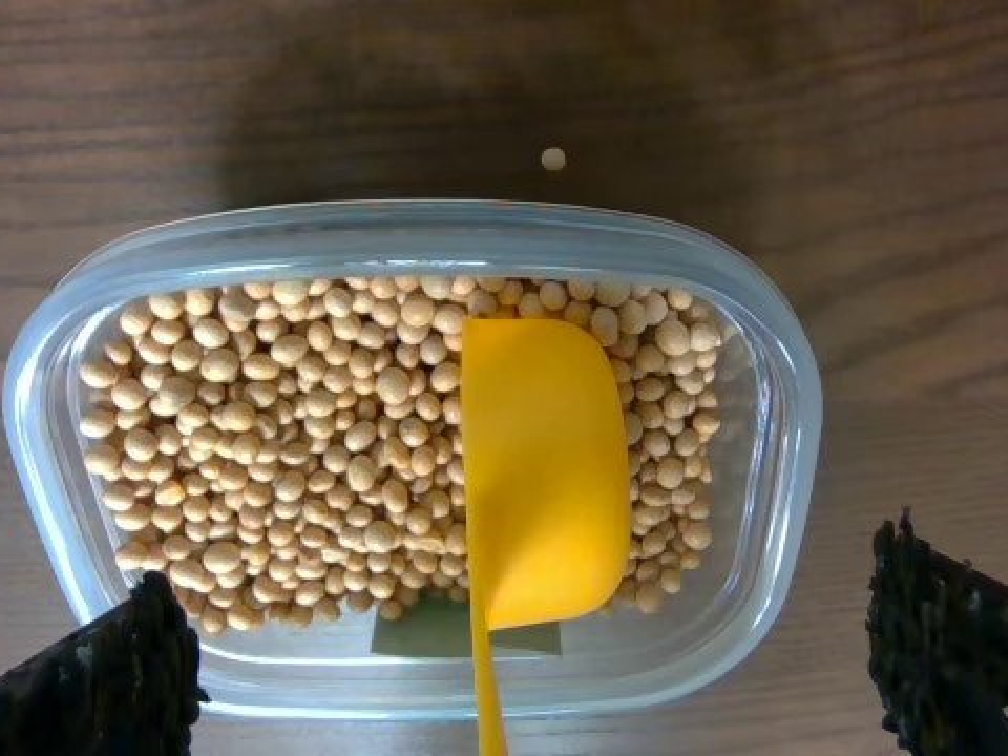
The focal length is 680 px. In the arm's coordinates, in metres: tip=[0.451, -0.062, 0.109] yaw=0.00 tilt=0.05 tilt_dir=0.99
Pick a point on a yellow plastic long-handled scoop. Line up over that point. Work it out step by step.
Yellow plastic long-handled scoop: pixel (542, 418)
Spot straight below the gripper: (501, 481)
Offset right in the image ≈ 0.009 m
Offset up in the image ≈ 0.009 m
Image right, in the arm's axes = (cos(yaw), sin(yaw)) = (cos(0.00), sin(0.00)) = (1.000, 0.000)
Image up, in the arm's axes = (-sin(yaw), cos(yaw)) = (0.000, 1.000)
Move = offset right × image right + offset up × image up = 0.009 × (1.000, 0.000) + 0.009 × (0.000, 1.000) = (0.009, 0.009) m
Goal = tip + move = (0.451, -0.062) + (0.009, 0.009) = (0.460, -0.053) m
Length of the move = √(0.009² + 0.009²) = 0.013 m
Lined up already (within 0.02 m)? 0.013 < 0.02, so yes
